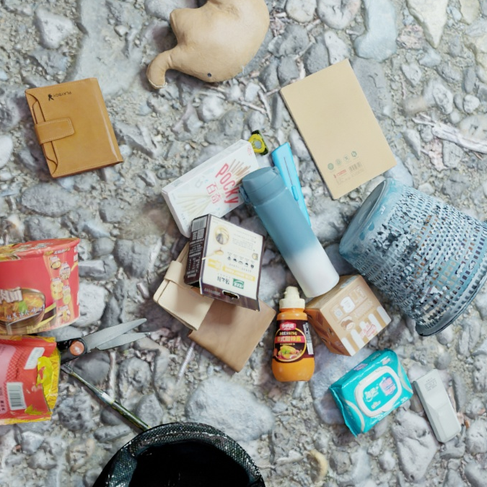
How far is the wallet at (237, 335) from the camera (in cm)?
103.0
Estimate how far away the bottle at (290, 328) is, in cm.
104.7
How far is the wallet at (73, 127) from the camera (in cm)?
95.5
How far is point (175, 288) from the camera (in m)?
0.98
